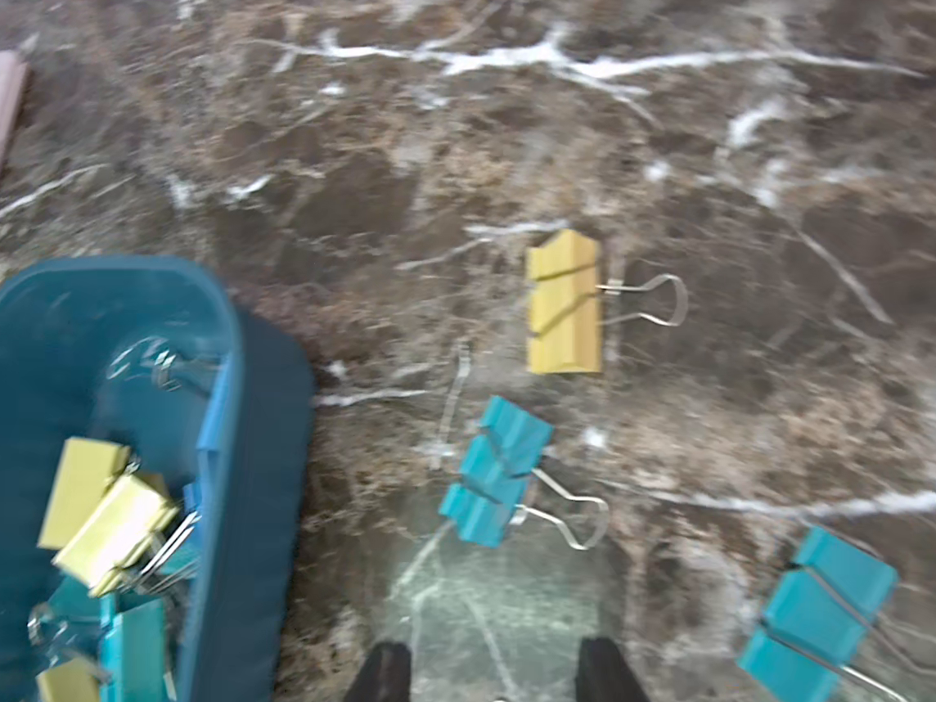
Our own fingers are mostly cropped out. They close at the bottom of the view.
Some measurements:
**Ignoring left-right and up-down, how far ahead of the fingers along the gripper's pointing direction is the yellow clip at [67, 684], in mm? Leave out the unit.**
103

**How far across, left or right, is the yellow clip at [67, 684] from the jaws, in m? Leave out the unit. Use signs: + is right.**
-0.196

